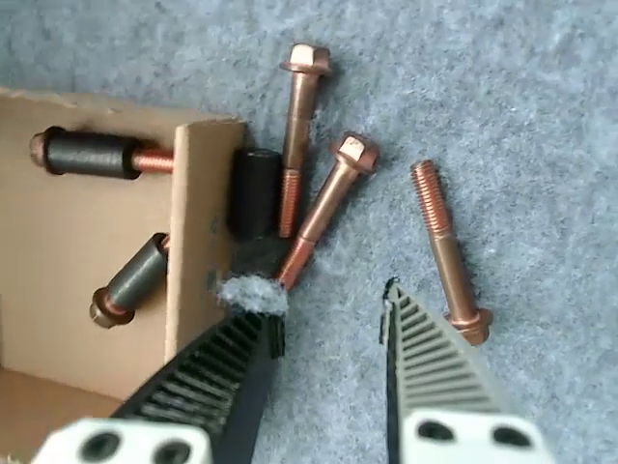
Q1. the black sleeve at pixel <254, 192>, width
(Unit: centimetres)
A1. 2.1 cm

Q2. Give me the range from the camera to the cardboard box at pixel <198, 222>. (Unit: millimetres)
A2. 152 mm

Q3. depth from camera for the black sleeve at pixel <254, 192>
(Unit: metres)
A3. 0.171 m

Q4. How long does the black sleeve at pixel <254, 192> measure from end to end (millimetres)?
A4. 37 mm

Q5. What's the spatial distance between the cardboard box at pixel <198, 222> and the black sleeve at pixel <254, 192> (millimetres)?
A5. 29 mm

